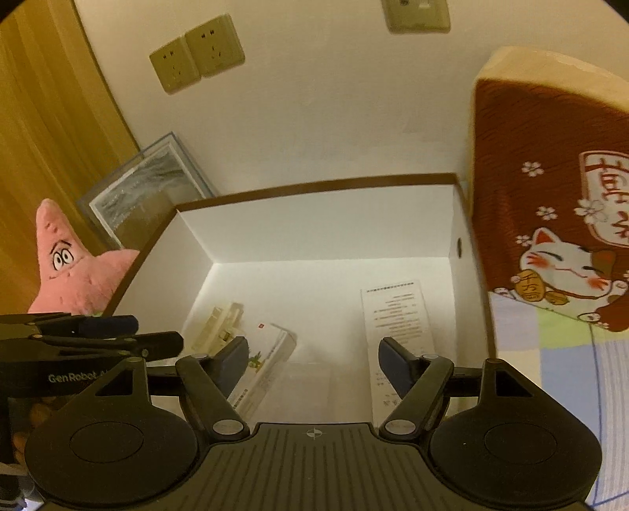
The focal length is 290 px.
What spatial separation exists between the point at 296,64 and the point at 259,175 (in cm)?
22.1

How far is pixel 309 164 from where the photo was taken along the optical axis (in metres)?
0.476

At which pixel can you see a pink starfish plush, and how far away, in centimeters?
[75,271], 30.8 centimeters

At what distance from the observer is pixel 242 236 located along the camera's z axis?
1.225ft

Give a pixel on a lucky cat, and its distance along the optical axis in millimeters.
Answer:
[550, 204], 175 millimeters

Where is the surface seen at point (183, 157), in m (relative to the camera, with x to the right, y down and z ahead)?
(-0.242, -0.215, 0.483)

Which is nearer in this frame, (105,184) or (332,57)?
(332,57)

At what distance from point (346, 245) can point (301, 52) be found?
0.284 metres

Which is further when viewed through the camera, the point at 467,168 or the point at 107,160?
the point at 107,160

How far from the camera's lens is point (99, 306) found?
0.321m

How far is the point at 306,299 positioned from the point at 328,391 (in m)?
0.116

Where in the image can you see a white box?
[267, 358]

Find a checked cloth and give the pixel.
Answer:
[566,374]

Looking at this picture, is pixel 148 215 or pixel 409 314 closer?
pixel 409 314

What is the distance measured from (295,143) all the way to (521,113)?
14.45 inches

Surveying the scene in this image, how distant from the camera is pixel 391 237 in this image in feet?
1.057

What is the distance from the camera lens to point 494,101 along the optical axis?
15.1 centimetres

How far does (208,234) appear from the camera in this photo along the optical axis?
0.382m

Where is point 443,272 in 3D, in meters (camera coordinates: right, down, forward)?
(0.150, 0.001, 0.315)

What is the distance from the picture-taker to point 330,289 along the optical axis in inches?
13.51

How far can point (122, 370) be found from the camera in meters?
0.073
